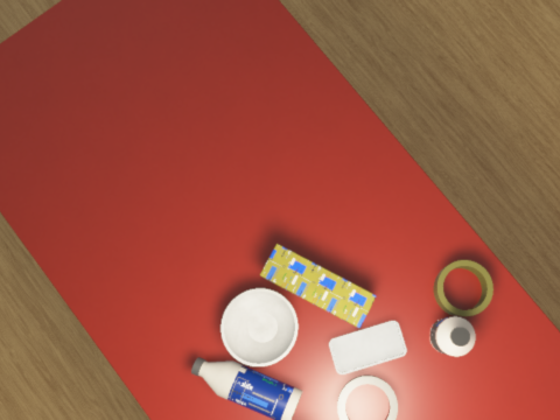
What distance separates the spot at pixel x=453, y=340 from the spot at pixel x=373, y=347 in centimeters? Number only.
18
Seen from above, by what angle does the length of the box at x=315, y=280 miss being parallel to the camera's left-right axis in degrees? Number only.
29
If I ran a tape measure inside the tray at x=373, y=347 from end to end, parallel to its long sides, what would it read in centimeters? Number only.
12
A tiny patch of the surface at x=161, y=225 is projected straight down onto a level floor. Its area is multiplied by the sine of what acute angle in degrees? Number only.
90
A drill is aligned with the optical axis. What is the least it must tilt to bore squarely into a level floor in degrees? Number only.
11
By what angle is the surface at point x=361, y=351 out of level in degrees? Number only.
0
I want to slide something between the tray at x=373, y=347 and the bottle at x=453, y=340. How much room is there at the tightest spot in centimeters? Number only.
4
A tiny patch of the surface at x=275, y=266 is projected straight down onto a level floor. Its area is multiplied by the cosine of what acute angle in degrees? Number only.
0
